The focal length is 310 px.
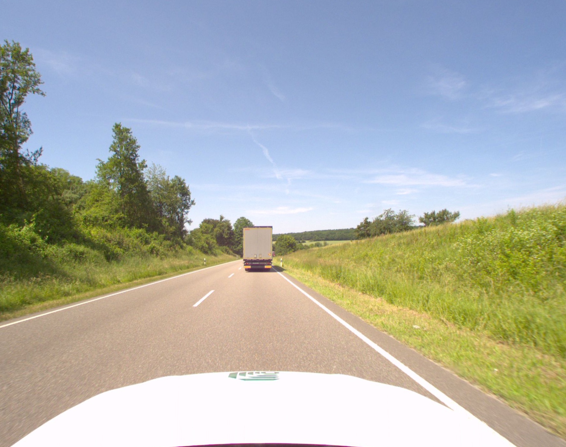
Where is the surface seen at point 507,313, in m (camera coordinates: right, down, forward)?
(3.99, 1.61, 5.98)

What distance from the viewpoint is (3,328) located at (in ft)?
19.3

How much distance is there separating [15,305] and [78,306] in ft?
9.07

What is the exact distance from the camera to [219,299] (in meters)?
10.4

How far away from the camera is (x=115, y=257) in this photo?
80.0 ft

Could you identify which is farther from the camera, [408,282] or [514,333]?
[408,282]

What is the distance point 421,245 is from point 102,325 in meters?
15.7

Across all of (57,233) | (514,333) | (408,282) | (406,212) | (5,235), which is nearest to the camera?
(514,333)

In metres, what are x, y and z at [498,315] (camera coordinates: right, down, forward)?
(3.80, 1.65, 5.93)

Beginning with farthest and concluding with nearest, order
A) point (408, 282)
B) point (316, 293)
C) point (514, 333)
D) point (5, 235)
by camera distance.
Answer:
point (5, 235), point (316, 293), point (408, 282), point (514, 333)

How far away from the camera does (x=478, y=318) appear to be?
21.4 feet

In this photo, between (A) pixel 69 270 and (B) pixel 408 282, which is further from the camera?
(A) pixel 69 270

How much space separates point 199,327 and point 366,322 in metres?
3.59

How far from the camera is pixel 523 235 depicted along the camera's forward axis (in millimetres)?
10646

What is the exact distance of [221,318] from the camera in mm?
7123

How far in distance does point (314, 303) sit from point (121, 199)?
42903 millimetres

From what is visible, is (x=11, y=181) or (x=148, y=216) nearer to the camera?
(x=11, y=181)

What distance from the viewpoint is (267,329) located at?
6242mm

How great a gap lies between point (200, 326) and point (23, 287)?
26.4 ft

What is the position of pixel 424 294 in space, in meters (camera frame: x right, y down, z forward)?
(3.64, 1.86, 8.51)

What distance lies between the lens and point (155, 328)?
20.0 feet

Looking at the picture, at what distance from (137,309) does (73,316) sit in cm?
156

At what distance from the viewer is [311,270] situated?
959 inches
